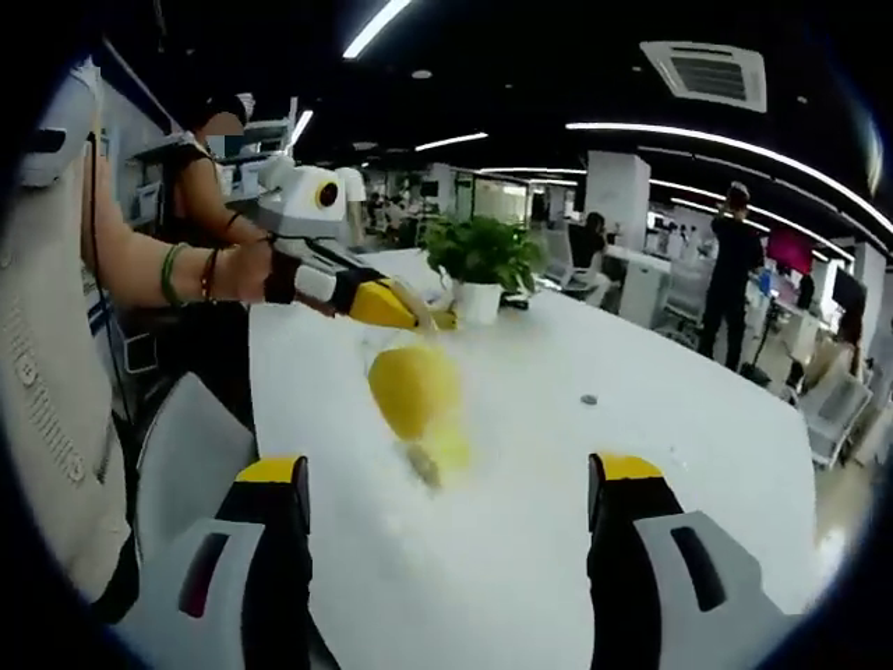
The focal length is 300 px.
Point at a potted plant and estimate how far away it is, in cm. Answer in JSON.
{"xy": [489, 254], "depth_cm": 77.9}
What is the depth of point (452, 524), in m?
0.32
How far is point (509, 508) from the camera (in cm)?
34.1
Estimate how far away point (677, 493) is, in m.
0.32
